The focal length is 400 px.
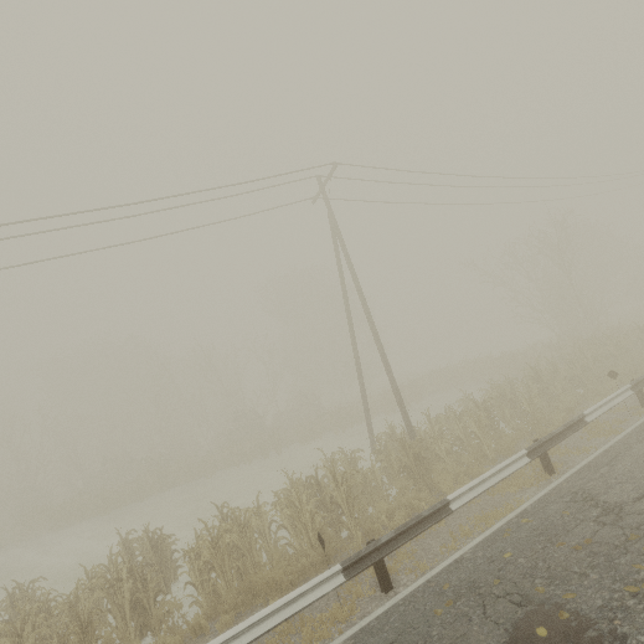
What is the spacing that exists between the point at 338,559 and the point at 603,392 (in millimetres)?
11819

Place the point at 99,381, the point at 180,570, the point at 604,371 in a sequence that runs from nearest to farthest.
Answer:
the point at 180,570 < the point at 604,371 < the point at 99,381

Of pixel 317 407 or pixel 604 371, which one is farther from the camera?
pixel 317 407

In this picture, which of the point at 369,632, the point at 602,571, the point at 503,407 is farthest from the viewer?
the point at 503,407

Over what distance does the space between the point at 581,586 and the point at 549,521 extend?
200 cm

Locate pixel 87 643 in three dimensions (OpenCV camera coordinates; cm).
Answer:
(-440, 605, 754)

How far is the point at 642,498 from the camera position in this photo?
21.8 feet

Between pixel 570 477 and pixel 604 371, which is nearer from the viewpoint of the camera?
pixel 570 477

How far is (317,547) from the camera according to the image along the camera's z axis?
29.4ft

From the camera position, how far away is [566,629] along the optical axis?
4.53m

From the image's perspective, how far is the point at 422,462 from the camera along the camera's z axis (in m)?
11.7

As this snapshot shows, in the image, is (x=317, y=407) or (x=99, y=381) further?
(x=99, y=381)

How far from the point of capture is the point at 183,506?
74.2ft

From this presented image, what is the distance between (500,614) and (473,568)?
1294mm

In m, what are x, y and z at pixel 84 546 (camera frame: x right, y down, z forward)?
(-12.39, 11.78, 21.00)

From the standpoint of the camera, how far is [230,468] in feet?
97.2

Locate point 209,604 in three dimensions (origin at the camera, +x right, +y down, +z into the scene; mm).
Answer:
(-2400, 6041, 8517)

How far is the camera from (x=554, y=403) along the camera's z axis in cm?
1447

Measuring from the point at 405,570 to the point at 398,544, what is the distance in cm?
91
